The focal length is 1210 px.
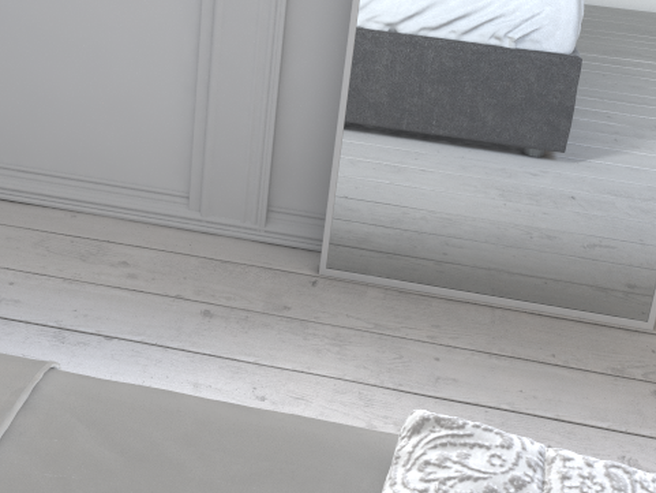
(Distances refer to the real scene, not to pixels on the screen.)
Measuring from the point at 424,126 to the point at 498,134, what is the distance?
14 centimetres

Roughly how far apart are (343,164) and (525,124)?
1.19ft

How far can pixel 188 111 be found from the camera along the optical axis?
256cm

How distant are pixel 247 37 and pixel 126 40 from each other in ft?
0.88

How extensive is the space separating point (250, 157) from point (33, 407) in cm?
142

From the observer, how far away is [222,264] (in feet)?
8.34

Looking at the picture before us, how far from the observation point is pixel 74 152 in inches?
104

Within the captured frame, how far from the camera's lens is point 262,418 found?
124 cm

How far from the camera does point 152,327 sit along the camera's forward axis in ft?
7.57

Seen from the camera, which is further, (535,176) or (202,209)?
(202,209)

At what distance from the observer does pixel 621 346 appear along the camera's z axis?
8.02 feet

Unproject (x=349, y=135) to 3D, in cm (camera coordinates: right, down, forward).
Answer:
(4, -22, 242)

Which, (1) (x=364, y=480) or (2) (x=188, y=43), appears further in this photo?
(2) (x=188, y=43)

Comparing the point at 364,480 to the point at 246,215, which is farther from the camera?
the point at 246,215

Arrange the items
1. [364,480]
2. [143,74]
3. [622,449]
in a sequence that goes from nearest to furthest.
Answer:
[364,480] < [622,449] < [143,74]

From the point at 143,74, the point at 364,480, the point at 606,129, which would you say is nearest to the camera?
the point at 364,480

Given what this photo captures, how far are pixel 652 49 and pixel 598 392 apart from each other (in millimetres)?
634

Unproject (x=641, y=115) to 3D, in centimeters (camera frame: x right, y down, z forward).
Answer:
(58, -25, 234)

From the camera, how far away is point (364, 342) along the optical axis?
2.35m

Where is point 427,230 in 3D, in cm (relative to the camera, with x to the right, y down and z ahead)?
(20, -3, 248)

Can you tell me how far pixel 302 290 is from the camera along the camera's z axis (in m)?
2.49

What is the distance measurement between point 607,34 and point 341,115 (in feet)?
1.70

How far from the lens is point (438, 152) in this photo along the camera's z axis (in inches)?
95.0
